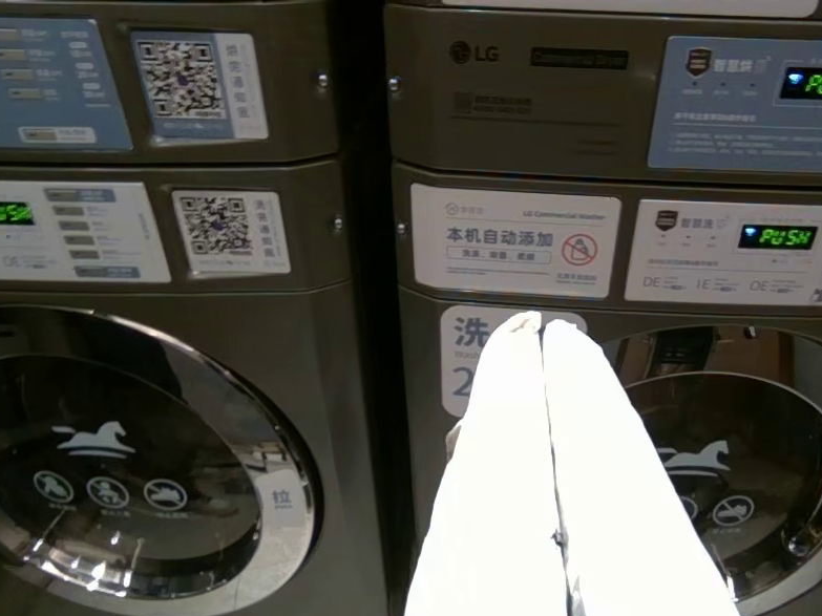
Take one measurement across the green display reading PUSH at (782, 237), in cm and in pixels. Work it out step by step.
Actual span ≈ 7.1 cm
Opposite edges: (740, 236), (815, 238)
Span in the image = √((815 - 740)² + (238 - 236)²) = 75 px
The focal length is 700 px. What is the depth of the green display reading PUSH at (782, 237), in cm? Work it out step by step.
Depth = focal length × actual span / span in the image = 700 × 7.1 / 75 = 66.3 cm
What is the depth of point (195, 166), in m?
0.642
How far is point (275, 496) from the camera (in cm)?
91.6
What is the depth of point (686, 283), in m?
0.684
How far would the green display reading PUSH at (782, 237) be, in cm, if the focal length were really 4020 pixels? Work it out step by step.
Depth = focal length × actual span / span in the image = 4020 × 7.1 / 75 = 380.6 cm
